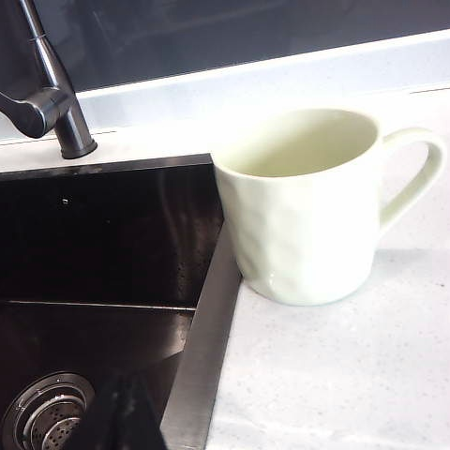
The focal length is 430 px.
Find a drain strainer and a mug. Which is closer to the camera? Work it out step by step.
Drain strainer: at (40, 419), depth ≈ 48.8 cm
Mug: at (298, 182), depth ≈ 20.0 cm
Compare the depths: 20.0 < 48.8
Closer to the camera: mug
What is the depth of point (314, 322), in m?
0.24
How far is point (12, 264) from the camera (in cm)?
60.7
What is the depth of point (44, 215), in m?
0.53
